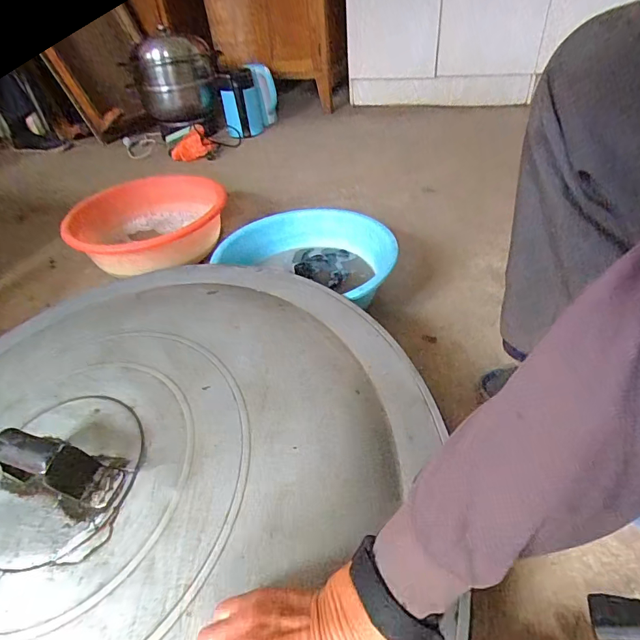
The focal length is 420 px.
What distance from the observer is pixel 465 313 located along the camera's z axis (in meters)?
0.799

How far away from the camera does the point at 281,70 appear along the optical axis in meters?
1.760

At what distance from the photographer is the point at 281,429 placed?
0.460m

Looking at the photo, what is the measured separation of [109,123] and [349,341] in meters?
1.709

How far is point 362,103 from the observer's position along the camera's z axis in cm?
203.8

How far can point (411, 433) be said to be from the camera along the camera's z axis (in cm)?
48.7

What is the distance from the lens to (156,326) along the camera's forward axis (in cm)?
58.8

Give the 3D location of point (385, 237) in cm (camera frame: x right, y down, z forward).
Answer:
(13.0, -16.4, 82.9)

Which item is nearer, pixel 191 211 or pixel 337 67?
pixel 191 211

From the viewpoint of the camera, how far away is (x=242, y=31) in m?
1.551

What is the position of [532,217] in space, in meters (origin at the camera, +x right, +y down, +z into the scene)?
(0.208, -0.101, 0.408)

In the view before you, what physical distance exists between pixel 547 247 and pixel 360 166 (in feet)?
4.789

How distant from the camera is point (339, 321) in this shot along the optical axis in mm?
617

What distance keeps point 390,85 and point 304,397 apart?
5.948 feet

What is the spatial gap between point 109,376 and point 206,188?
718 mm

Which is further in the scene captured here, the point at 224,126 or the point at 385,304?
the point at 224,126

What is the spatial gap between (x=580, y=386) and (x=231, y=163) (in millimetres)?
1616

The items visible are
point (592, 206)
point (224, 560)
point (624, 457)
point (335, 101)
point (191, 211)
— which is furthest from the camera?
point (335, 101)

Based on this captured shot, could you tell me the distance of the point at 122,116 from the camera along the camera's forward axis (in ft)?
5.516

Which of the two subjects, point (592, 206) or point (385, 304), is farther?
point (385, 304)

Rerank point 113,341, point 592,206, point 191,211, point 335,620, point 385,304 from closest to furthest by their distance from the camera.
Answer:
point 335,620 → point 592,206 → point 113,341 → point 385,304 → point 191,211

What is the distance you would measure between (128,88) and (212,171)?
400 mm

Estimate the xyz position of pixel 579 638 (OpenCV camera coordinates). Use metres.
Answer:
(0.259, 0.319, 0.417)
